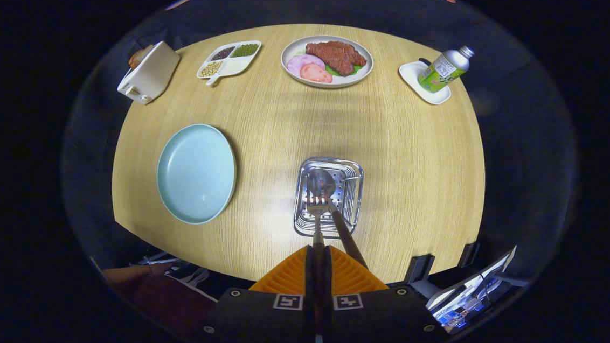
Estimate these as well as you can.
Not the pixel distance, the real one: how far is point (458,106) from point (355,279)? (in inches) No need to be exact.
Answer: 20 inches.
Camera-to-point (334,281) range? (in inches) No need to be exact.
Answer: 3 inches.
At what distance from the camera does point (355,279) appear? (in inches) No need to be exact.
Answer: 3 inches.
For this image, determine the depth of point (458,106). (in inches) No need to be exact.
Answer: 12 inches.
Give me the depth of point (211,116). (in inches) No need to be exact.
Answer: 13 inches.
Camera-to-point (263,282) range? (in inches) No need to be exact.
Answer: 3 inches.
